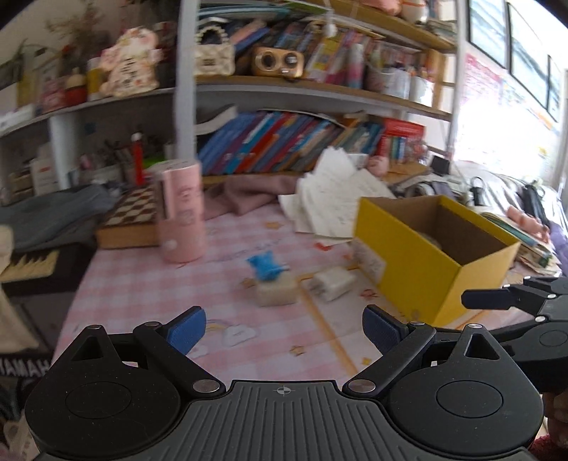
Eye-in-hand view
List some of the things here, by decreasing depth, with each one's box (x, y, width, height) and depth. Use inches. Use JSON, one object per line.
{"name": "book", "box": [269, 119, 52, 53], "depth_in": 31.0}
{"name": "book", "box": [277, 120, 54, 51], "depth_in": 30.8}
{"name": "book", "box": [261, 115, 56, 57], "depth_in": 29.7}
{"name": "book", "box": [235, 112, 56, 61], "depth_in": 29.5}
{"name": "book", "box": [253, 114, 56, 59], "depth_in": 29.5}
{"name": "book", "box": [211, 112, 53, 63], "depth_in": 29.2}
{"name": "book", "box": [243, 112, 56, 61], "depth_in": 28.9}
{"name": "book", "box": [224, 111, 50, 63], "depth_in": 28.7}
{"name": "book", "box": [202, 113, 46, 61], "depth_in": 27.7}
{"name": "white paper stack", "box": [279, 147, 115, 98], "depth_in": 25.7}
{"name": "pink cloth", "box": [204, 175, 94, 45], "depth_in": 25.2}
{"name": "gold radio", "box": [252, 47, 52, 31], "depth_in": 22.5}
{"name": "book", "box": [235, 27, 35, 26], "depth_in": 22.5}
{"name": "book", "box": [229, 19, 38, 27], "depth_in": 21.3}
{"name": "white handbag", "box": [194, 26, 41, 50], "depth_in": 20.8}
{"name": "pink cylindrical container", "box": [152, 160, 54, 103], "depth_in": 14.7}
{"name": "blue plastic toy", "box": [247, 251, 38, 30], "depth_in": 14.1}
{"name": "yellow cardboard box", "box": [353, 196, 167, 130], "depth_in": 12.2}

